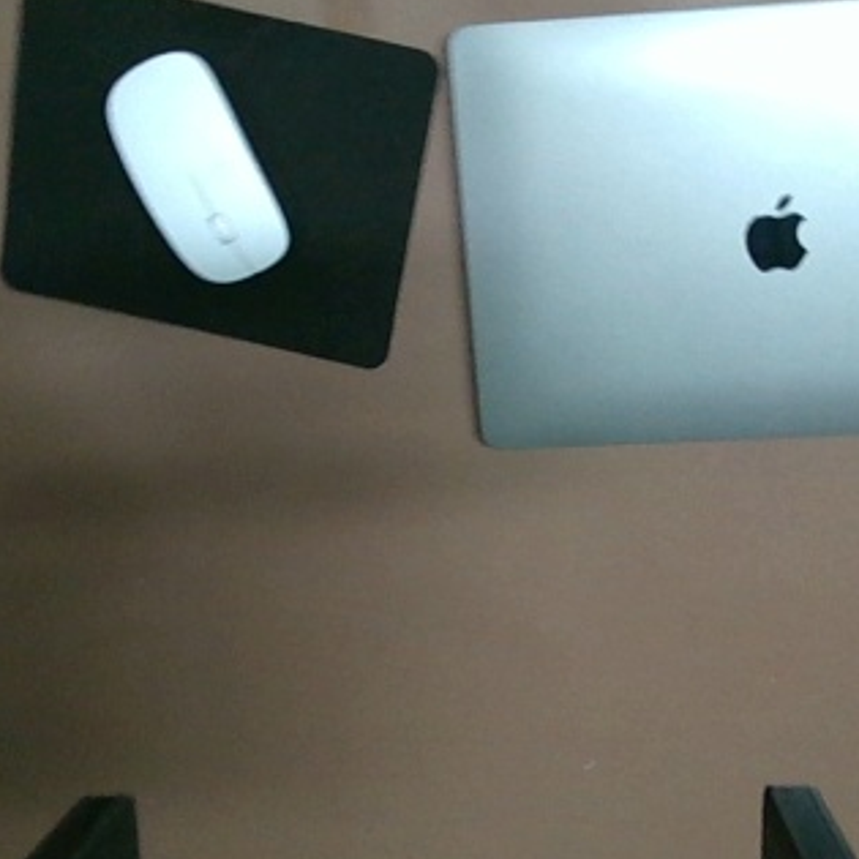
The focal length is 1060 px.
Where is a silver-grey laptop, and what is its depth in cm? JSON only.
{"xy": [773, 219], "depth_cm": 51.7}
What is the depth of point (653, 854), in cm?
63.6
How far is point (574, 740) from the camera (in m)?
0.615
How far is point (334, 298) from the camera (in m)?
0.544
